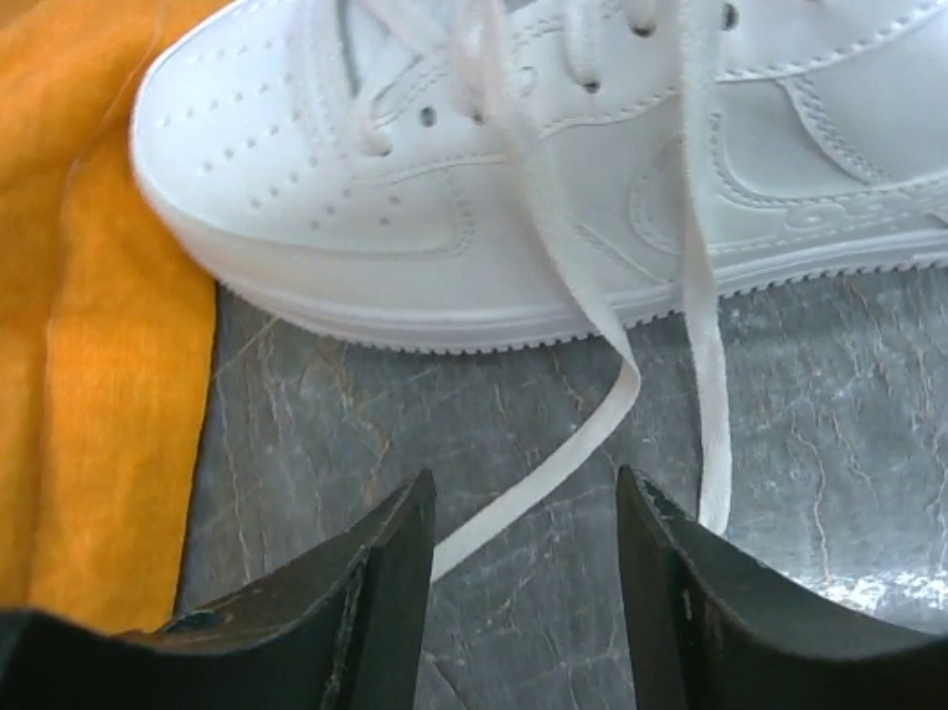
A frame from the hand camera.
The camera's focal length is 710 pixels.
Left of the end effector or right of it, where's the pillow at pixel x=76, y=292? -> left
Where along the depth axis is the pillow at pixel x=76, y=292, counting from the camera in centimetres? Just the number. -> 20.2
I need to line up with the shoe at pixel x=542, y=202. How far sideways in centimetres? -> right: 0.4
